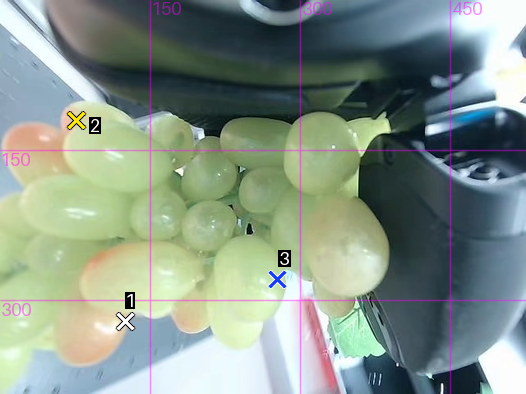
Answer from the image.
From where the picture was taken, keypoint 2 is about 8.1 cm away.
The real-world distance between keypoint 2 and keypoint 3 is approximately 8.2 cm.
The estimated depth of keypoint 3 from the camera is 7.5 cm.
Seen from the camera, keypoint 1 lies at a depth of 8.2 cm.
